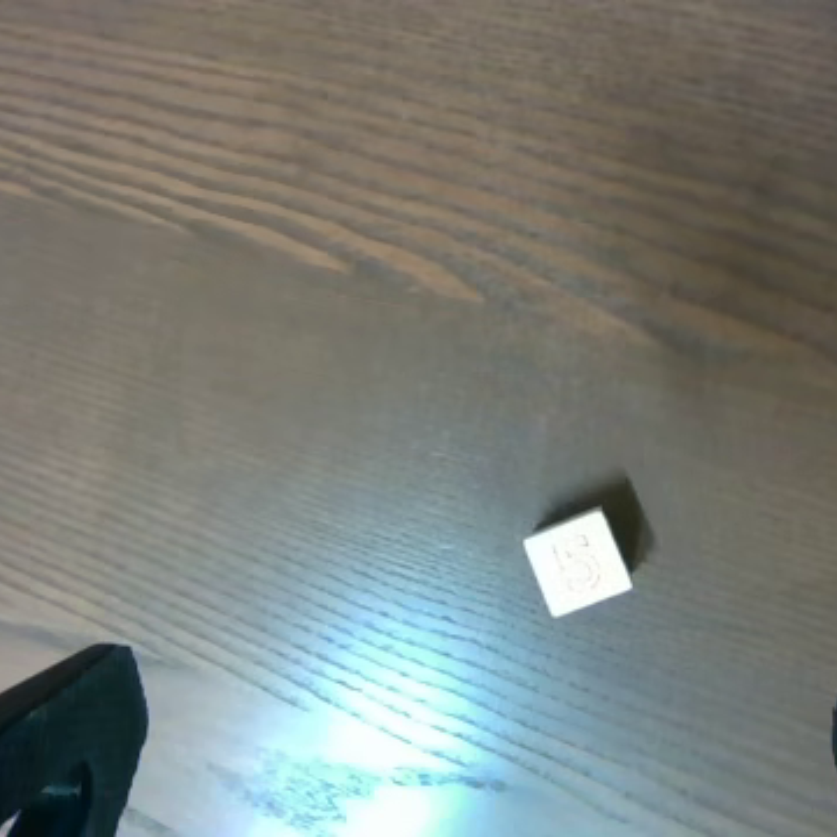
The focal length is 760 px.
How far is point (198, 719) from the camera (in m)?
0.322
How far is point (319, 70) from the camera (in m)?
0.337
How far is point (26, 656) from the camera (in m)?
0.337
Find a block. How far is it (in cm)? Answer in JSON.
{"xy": [573, 549], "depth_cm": 27.1}
